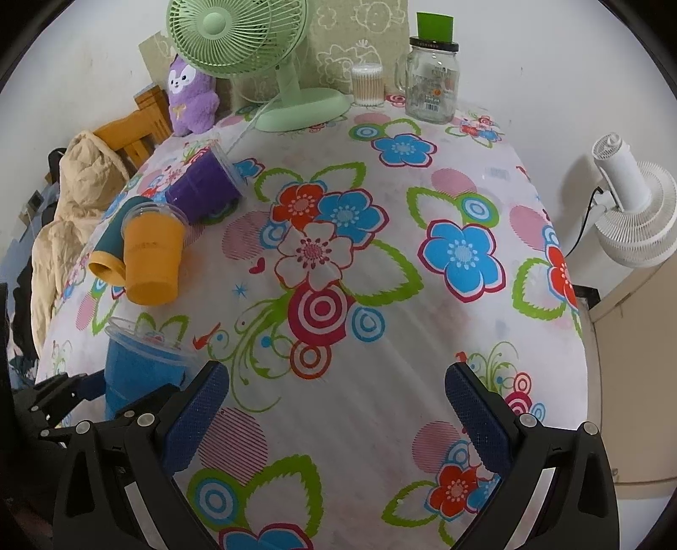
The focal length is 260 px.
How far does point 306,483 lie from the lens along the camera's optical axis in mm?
136

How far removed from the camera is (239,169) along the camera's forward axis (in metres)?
0.311

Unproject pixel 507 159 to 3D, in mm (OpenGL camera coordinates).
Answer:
(240, 182, -274)

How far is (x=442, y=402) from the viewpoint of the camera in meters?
0.153

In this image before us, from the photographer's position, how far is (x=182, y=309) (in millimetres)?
212

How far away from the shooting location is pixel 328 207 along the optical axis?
25.0 cm

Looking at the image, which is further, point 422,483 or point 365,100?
point 365,100

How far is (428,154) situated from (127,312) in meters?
0.404

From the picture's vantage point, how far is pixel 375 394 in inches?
6.37

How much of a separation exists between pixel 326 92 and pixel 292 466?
0.534 m

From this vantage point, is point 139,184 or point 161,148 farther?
point 161,148

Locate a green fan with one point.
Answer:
[253,55]

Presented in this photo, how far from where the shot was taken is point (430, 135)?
1.015 feet

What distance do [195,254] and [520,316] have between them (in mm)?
311

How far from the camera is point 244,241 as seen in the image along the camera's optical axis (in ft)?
0.793

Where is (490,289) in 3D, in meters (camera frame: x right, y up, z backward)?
(0.126, 0.000, -0.187)

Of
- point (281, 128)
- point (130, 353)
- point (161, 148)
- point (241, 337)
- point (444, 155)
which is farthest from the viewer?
point (161, 148)

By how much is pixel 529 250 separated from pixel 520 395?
0.454 ft
